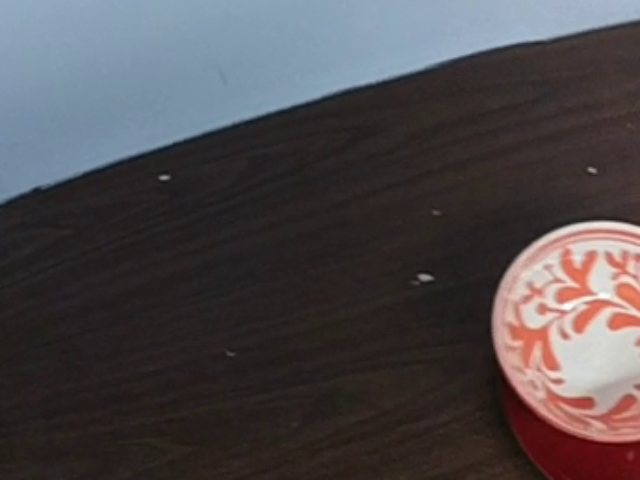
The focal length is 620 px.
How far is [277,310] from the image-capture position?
38.6 cm

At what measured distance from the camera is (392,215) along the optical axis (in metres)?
0.405

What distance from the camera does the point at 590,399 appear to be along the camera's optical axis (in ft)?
0.950

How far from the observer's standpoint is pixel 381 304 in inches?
14.66

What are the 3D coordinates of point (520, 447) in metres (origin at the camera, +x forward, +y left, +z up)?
(0.309, -0.105, -0.112)

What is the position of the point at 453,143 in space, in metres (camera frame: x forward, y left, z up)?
(0.426, -0.093, 0.068)

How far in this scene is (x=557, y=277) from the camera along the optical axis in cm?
31.1

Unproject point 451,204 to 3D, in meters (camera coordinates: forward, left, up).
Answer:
(0.400, -0.086, 0.023)

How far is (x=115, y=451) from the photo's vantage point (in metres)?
0.357

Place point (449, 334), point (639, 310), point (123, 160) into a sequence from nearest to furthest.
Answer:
point (639, 310) < point (449, 334) < point (123, 160)

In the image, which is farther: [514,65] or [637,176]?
[514,65]

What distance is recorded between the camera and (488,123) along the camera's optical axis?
1.411 feet

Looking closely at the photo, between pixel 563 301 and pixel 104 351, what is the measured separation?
0.945ft

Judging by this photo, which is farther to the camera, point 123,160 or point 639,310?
point 123,160

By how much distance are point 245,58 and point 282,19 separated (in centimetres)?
4.2

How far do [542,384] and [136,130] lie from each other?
0.356 metres

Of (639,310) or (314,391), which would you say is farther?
(314,391)

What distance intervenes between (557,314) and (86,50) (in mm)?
356

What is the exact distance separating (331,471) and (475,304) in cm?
12.8

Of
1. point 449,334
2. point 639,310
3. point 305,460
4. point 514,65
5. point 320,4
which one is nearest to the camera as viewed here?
point 639,310

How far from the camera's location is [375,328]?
14.38 inches

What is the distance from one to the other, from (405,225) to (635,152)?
0.560 ft

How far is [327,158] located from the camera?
443mm
